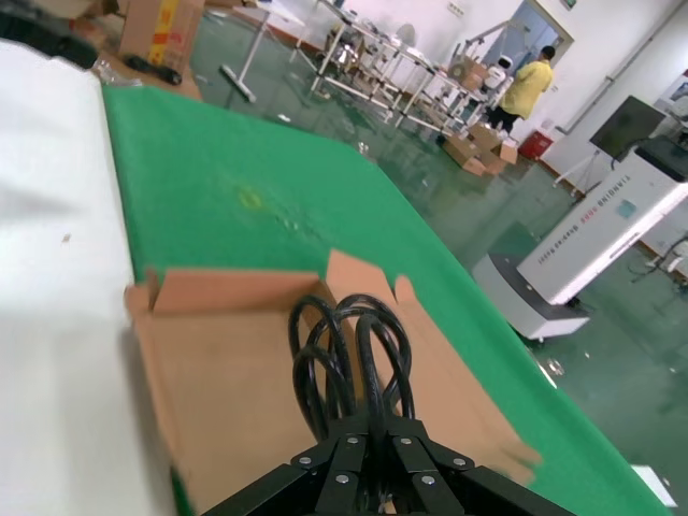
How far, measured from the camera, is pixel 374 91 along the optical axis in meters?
4.758

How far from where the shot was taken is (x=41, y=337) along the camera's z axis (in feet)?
1.084

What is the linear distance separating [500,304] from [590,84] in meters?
5.517

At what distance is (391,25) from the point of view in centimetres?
479.3

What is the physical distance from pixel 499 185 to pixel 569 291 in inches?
113.93

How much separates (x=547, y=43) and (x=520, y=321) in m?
4.996

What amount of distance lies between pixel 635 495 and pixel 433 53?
549.4cm

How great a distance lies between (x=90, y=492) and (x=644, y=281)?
228.28 inches

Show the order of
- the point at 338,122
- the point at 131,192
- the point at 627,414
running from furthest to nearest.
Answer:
the point at 338,122
the point at 627,414
the point at 131,192

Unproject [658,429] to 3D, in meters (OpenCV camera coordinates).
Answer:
(1.859, 1.007, 2.480)

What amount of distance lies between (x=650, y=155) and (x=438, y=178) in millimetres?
2156

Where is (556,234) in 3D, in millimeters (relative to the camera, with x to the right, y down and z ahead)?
(1131, -138, 2257)

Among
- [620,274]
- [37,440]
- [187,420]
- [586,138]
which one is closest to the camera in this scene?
[37,440]

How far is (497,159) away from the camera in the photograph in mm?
5007

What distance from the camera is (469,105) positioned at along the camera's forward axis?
17.307ft

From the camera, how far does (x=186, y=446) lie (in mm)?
317

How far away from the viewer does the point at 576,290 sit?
2.324 meters

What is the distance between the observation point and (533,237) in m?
4.079

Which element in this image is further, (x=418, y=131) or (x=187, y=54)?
(x=418, y=131)

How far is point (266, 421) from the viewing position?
369 mm

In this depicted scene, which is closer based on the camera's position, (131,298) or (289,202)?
(131,298)

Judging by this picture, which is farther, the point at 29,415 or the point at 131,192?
the point at 131,192

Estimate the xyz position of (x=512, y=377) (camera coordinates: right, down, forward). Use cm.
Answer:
(24.7, 17.5, 62.5)
